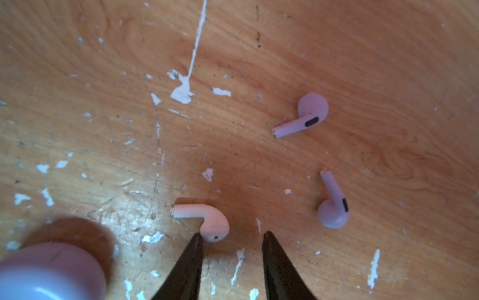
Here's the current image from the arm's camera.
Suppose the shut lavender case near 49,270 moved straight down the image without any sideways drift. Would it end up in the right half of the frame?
No.
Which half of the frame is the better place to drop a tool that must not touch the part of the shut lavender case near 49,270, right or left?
Right.
